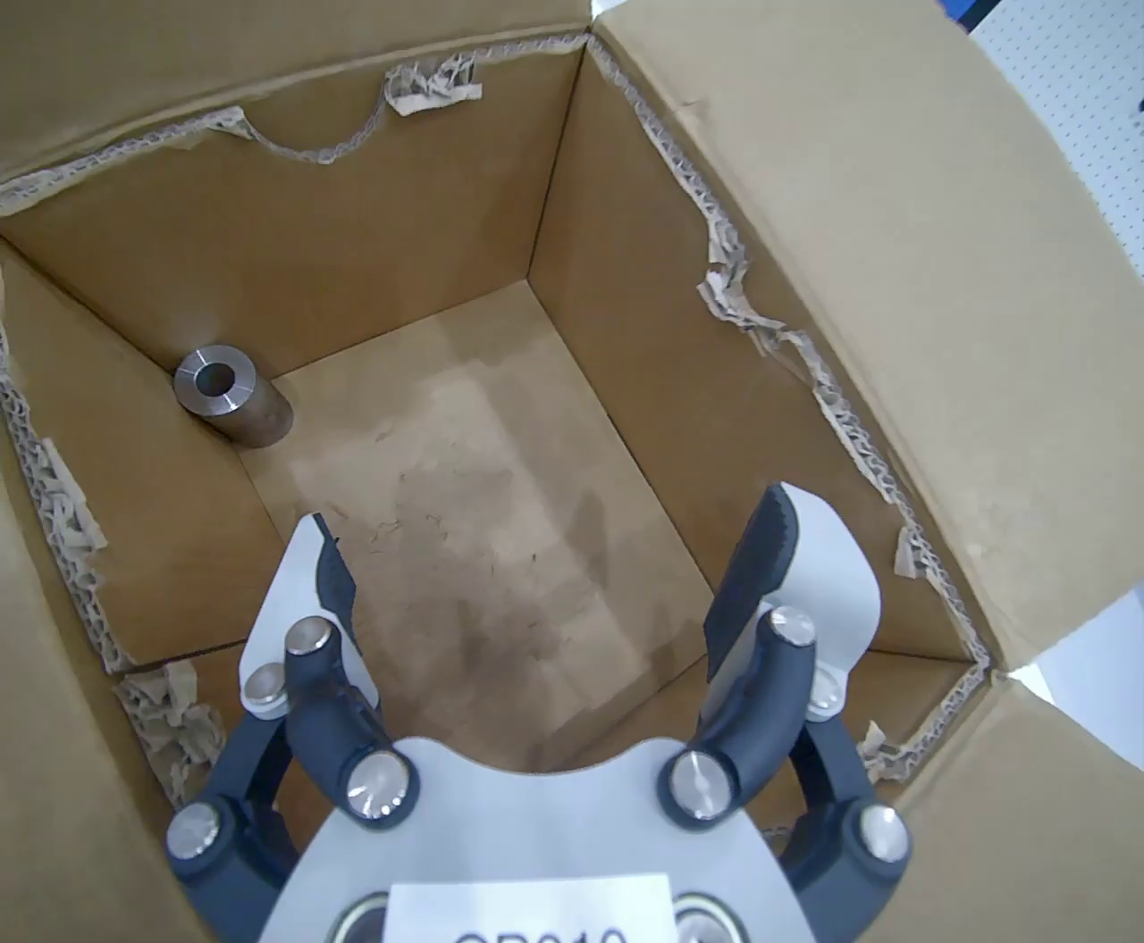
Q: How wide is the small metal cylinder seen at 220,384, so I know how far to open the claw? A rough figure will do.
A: 3 centimetres.
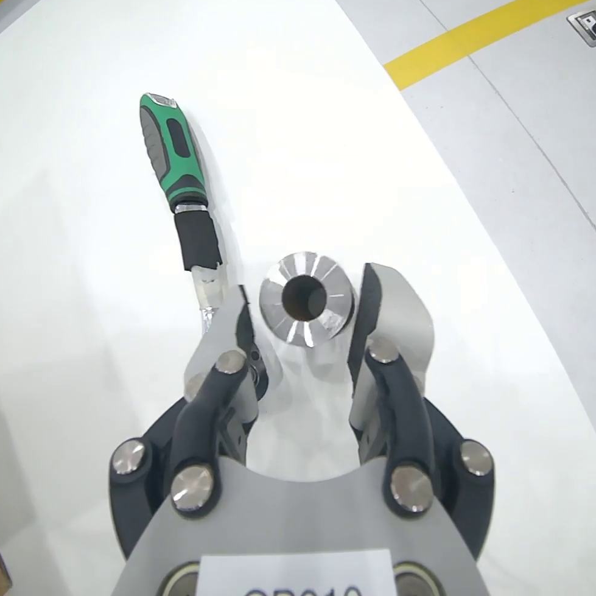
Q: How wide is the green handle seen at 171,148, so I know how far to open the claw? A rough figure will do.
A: 3 centimetres.
